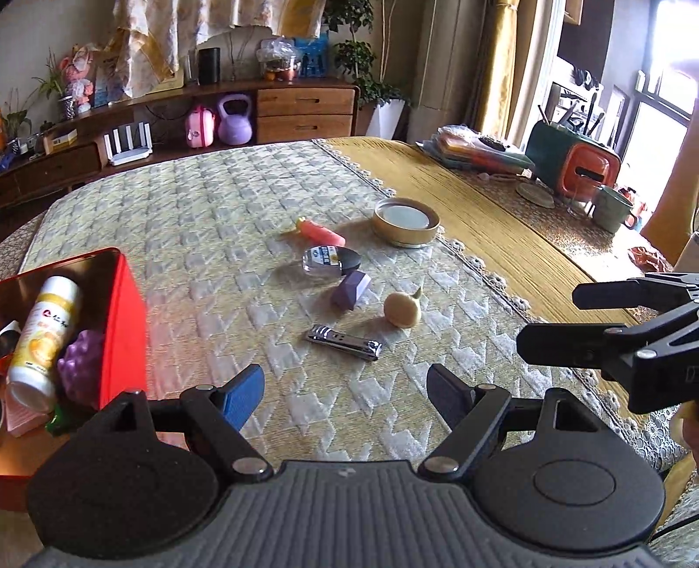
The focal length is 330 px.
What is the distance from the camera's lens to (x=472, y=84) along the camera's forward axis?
142.9 centimetres

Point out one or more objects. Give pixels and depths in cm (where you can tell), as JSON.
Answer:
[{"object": "purple knobbly ball", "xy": [80, 366], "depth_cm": 14.1}, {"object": "white bottle", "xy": [43, 336]}]

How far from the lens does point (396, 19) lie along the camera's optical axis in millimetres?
1312

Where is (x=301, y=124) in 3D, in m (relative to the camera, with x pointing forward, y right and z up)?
(1.474, -0.224, 0.833)

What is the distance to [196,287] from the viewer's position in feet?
0.891

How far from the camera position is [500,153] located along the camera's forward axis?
55.3cm

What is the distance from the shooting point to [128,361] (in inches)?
6.64

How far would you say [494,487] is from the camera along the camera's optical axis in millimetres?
50

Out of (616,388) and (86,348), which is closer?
(86,348)

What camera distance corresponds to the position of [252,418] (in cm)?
19.0

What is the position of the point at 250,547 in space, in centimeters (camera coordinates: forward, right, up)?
(3.8, -1.5, -4.0)

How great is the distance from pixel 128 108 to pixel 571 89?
2.528 metres

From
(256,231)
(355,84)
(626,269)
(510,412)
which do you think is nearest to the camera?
(510,412)

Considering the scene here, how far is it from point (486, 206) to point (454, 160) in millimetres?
167

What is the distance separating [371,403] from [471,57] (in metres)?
1.865

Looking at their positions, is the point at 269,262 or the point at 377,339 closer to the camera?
the point at 377,339

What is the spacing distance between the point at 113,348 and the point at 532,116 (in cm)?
200.7

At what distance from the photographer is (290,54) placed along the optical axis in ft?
4.272
